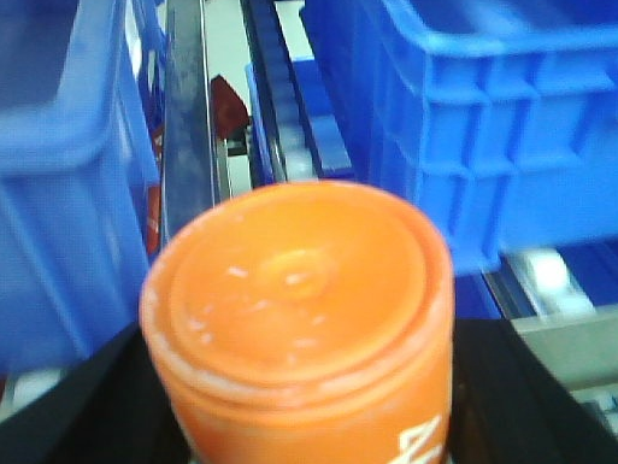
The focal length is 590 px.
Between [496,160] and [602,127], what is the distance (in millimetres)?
62

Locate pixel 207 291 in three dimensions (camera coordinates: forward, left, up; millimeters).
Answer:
(88, 15, -9)

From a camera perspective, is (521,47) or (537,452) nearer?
(537,452)

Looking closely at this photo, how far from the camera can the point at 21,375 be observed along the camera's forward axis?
1.098 ft

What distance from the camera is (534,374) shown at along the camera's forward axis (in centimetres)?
9.0

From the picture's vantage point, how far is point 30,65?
0.574 meters

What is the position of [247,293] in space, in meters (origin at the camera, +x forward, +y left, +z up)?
(0.087, 0.009, -0.009)

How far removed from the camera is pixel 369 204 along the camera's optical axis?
0.320 ft

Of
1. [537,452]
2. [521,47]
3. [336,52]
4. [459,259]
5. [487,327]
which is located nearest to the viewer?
[537,452]

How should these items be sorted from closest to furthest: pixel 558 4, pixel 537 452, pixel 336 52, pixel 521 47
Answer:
pixel 537 452 → pixel 521 47 → pixel 336 52 → pixel 558 4

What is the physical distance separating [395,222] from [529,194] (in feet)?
0.992

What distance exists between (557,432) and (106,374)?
63mm

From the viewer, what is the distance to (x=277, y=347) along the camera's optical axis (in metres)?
0.080

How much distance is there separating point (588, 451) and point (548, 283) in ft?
1.161

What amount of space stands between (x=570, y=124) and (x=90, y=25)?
258 mm

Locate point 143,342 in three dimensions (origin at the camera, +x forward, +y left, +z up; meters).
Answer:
(0.104, 0.028, -0.019)

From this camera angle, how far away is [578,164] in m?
0.356

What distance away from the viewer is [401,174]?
1.200ft

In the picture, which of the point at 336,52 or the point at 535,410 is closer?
the point at 535,410

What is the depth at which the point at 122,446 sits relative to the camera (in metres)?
0.086

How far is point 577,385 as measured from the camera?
408mm

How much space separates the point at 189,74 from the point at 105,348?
1.508ft

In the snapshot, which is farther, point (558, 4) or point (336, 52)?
point (558, 4)
